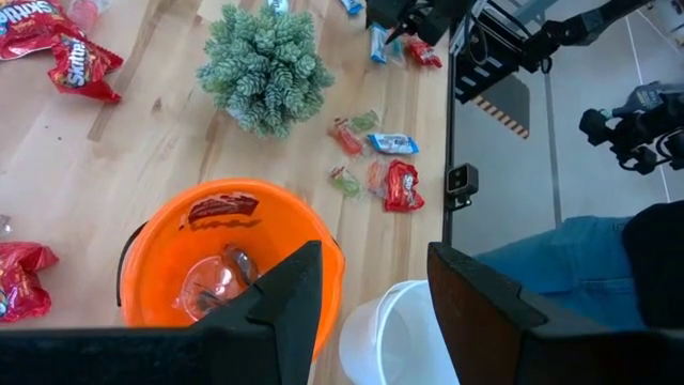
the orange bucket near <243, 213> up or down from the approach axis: down
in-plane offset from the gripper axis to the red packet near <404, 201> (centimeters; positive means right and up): (+7.9, -13.4)
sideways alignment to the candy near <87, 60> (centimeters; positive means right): -28.0
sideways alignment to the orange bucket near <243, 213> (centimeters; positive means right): -11.0
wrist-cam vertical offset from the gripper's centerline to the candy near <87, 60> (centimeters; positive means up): +6.6
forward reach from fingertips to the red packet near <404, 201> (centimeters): 39.9
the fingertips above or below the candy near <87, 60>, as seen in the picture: below
